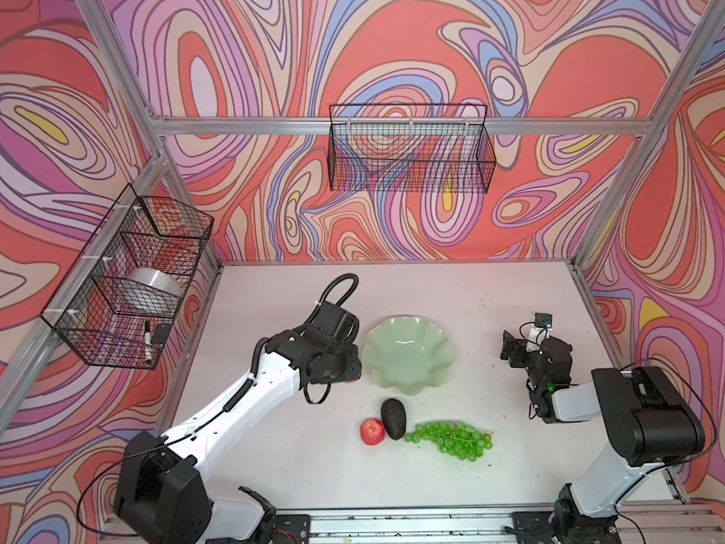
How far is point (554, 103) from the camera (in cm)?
91.4
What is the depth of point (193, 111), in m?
0.899
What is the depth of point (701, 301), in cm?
79.4
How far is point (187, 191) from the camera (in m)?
1.049
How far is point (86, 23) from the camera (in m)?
0.734
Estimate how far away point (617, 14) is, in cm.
78.0
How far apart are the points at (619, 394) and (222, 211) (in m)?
1.068
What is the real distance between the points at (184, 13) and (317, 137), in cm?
35.0
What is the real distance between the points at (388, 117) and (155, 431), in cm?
95.8
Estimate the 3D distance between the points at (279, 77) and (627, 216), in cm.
96.9
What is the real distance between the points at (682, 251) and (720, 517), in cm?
55.1
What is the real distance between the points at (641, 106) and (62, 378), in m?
1.352
